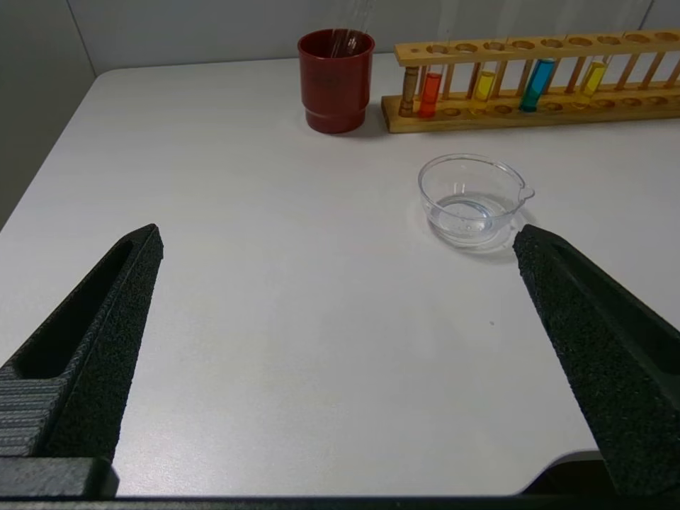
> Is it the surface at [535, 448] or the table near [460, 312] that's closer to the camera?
The surface at [535, 448], it seems.
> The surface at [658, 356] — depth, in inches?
Its depth is about 3.4 in.
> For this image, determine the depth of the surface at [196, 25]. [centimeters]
Depth: 62.3 cm.
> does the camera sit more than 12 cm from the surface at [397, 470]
Yes.
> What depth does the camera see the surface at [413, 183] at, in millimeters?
Around 454 mm.
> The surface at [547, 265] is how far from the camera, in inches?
It's 4.4 in away.
